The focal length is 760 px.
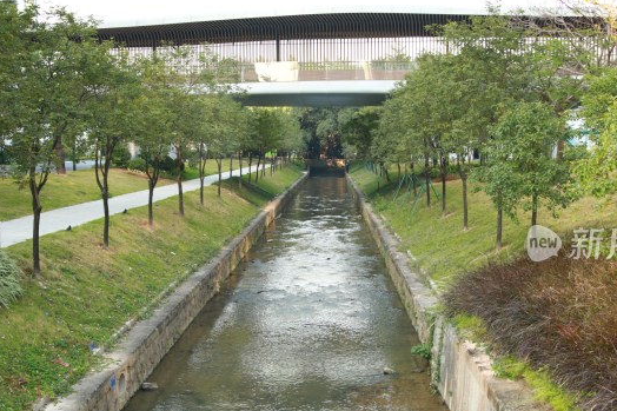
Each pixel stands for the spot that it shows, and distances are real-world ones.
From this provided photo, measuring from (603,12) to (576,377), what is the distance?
1424 cm

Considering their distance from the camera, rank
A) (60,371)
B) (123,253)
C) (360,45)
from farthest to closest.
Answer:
(360,45) > (123,253) > (60,371)

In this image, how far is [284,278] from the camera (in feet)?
87.4

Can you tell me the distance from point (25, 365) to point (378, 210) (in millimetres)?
31812

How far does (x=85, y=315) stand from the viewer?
51.1ft

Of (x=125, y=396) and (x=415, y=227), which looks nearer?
(x=125, y=396)

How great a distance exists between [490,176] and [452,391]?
599 centimetres

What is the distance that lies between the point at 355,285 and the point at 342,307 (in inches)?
132

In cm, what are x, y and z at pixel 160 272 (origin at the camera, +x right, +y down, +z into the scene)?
(-424, 193, 2165)

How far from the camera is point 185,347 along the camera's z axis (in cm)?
1806

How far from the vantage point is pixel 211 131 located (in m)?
30.2

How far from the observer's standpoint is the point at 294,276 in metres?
27.0

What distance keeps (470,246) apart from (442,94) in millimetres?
4600

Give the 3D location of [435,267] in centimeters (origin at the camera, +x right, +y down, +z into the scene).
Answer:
(369, 182, 2190)

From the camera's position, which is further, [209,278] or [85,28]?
[209,278]

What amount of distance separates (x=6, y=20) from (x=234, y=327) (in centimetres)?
1024

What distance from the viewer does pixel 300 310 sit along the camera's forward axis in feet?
71.2

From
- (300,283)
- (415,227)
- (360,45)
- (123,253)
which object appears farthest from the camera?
(360,45)

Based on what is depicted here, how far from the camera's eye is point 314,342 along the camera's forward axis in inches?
720

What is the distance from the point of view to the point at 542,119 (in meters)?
17.1

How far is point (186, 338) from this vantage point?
1883cm

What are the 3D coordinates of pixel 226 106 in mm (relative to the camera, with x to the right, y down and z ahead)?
(-3976, -4794, 37051)
